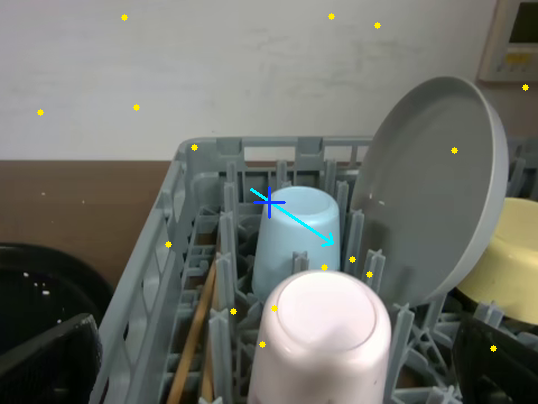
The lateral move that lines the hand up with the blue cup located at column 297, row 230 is 0.018 m to the right.
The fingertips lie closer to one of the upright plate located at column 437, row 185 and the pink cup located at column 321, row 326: the pink cup.
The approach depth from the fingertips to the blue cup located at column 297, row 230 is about 0.160 m.
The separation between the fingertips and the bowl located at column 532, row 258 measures 0.273 m.
